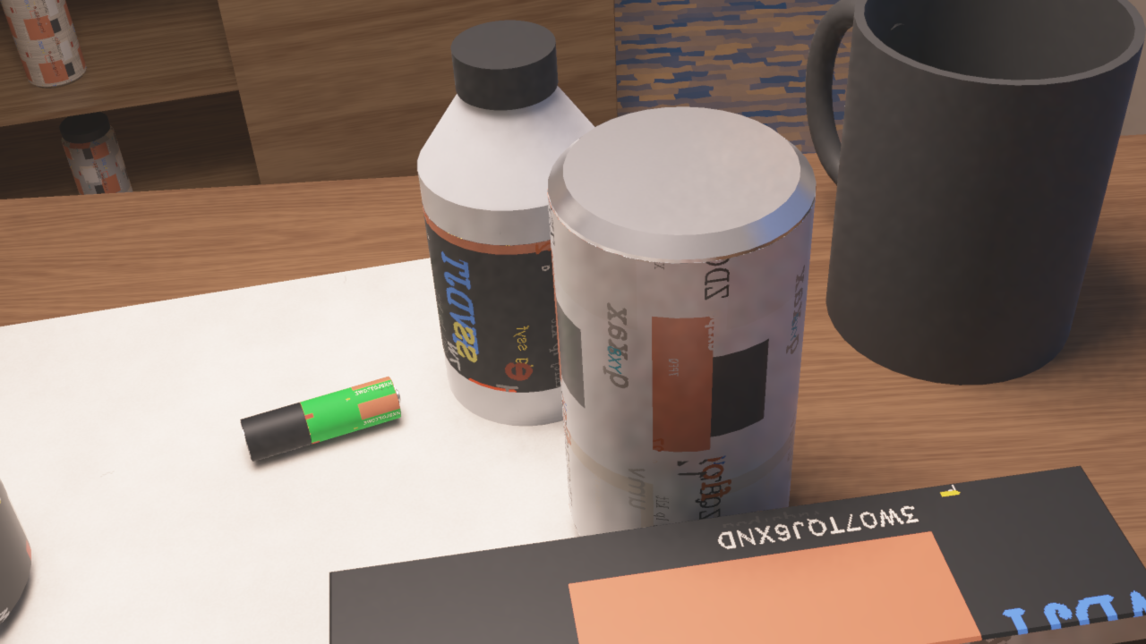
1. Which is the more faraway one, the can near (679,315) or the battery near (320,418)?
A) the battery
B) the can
A)
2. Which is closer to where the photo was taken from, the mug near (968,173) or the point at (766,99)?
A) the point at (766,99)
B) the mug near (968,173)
B)
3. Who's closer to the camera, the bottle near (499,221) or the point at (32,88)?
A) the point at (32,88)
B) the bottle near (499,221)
B)
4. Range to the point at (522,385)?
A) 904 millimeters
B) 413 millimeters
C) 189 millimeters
B)
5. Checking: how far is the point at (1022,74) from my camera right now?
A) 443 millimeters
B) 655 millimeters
A)
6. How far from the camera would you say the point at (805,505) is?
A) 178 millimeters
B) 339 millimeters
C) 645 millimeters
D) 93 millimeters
B)
